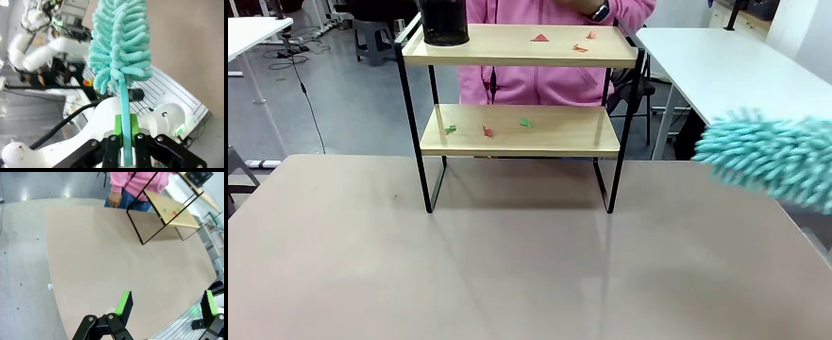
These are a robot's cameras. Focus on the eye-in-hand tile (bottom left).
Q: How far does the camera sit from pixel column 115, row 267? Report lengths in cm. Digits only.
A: 47.9
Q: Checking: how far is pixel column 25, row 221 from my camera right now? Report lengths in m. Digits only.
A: 1.120
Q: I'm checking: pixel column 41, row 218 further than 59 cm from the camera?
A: Yes.
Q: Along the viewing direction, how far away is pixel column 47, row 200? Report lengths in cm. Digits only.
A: 138.4
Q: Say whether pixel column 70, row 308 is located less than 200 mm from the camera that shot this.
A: No.
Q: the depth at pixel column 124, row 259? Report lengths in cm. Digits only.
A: 51.4
